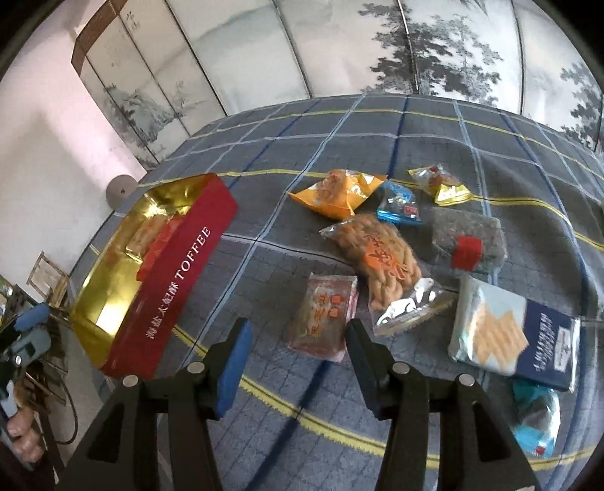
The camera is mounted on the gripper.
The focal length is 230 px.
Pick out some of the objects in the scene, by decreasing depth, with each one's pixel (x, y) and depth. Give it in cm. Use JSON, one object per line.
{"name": "red candy packet", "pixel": [155, 250], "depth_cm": 24.4}
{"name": "yellow candy packet", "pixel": [337, 196], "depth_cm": 17.9}
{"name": "blue white cracker packet", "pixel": [398, 205], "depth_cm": 16.7}
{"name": "yellow candy packet", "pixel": [445, 189], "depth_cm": 16.1}
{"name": "twisted dough snack bag", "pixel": [375, 248], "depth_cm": 14.6}
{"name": "red candy packet", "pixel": [317, 329], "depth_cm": 12.7}
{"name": "gray wrapped snack", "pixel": [462, 240], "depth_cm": 12.4}

